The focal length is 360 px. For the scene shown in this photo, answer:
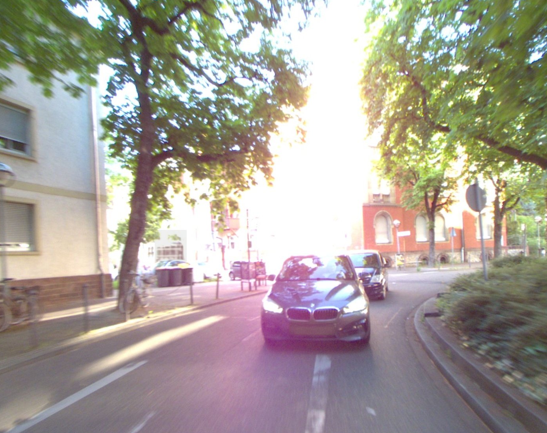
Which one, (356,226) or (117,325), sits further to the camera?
(356,226)

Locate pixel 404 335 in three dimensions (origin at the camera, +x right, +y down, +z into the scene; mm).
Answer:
(2596, 2332, 6797)

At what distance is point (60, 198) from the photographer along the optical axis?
12632 mm

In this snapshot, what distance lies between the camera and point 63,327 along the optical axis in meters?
8.69

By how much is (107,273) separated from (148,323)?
19.6ft

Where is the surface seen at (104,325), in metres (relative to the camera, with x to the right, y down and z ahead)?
(-4.26, 2.76, 8.85)

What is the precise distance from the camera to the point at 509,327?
417 cm

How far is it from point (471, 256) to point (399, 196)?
30.1ft

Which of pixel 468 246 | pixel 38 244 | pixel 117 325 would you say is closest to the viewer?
pixel 117 325

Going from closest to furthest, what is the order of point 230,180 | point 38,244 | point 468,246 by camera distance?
1. point 38,244
2. point 230,180
3. point 468,246

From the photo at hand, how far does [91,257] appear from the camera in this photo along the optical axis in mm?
13380

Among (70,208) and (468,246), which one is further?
(468,246)

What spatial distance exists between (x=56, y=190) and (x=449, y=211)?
26347mm

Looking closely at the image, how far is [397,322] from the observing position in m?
8.02

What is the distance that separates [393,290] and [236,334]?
921 cm

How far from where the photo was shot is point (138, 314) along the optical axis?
10.1 m

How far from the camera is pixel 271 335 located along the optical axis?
5.37 m

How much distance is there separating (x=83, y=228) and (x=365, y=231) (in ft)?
68.8

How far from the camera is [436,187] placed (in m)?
25.5

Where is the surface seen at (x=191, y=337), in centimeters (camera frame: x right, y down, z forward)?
(-171, 254, 726)

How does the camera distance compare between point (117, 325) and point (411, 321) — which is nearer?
point (411, 321)

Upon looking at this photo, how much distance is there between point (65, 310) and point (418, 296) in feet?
39.1

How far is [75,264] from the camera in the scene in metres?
12.8
